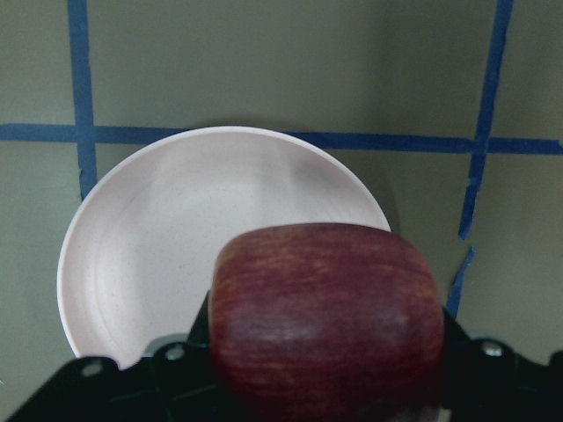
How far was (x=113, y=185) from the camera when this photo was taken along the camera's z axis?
0.221m

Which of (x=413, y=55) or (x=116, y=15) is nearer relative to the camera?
(x=116, y=15)

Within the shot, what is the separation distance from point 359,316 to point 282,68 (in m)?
0.167

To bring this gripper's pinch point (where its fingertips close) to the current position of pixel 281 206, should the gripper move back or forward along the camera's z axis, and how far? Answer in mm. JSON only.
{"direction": "forward", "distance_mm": 94}

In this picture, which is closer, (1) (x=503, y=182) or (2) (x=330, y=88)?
(2) (x=330, y=88)

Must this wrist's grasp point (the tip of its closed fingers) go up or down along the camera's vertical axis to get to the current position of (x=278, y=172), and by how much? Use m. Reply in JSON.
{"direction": "up", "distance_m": 0.060}

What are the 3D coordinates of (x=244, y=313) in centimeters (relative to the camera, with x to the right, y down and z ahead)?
(-1.2, 2.9, 11.4)

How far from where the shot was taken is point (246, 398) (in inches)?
4.25

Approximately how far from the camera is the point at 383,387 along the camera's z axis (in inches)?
4.34

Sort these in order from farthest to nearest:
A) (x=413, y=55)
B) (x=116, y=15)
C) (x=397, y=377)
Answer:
(x=413, y=55) → (x=116, y=15) → (x=397, y=377)

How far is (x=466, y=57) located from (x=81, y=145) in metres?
0.233

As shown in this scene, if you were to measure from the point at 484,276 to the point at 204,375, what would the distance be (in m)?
0.251

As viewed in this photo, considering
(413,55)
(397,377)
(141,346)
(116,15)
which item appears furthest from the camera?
(141,346)

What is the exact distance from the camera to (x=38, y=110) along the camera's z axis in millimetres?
230

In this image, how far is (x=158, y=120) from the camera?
0.238 meters

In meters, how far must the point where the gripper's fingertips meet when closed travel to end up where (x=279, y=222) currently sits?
0.104

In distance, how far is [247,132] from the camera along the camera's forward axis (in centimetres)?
21.7

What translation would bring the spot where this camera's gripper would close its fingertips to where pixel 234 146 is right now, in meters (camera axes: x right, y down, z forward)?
(-0.041, -0.074, 0.068)

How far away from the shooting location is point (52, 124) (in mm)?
233

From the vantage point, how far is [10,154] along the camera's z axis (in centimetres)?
23.4

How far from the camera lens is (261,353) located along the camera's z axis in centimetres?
10.9

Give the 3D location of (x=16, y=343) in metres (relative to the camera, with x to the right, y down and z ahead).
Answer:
(-0.176, 0.086, 0.264)

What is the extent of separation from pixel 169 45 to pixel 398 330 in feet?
0.639

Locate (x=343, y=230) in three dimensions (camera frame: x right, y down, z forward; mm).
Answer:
(18, 7, 138)

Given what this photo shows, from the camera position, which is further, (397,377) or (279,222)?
(279,222)

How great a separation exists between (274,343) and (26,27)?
8.64 inches

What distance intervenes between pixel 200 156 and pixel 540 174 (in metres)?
0.220
